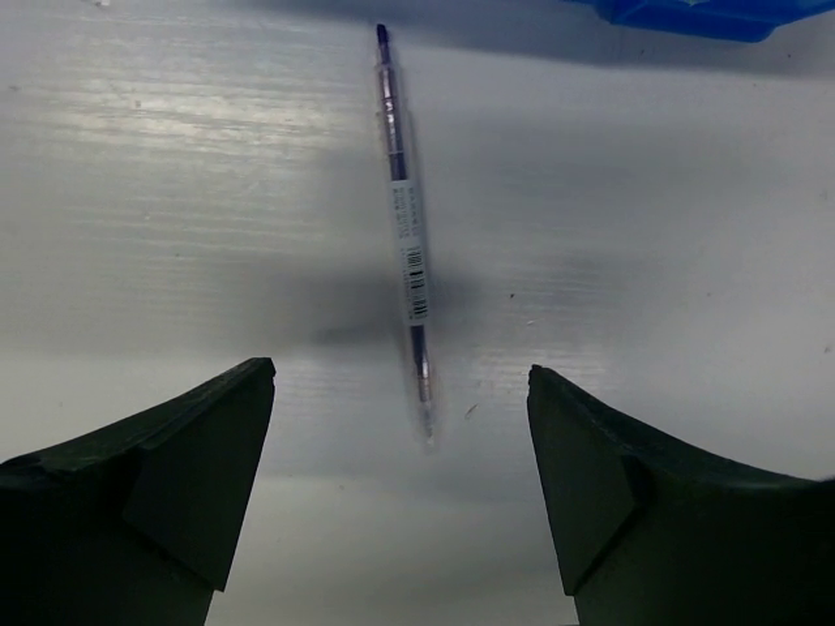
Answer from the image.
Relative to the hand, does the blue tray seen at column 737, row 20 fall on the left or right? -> Right for the blue tray seen at column 737, row 20.
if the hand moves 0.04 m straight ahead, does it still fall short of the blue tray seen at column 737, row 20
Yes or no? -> Yes
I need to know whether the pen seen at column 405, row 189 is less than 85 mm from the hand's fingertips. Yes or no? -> Yes
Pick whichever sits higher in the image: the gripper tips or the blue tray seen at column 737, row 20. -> In the image, the blue tray seen at column 737, row 20 appears higher than the gripper tips.
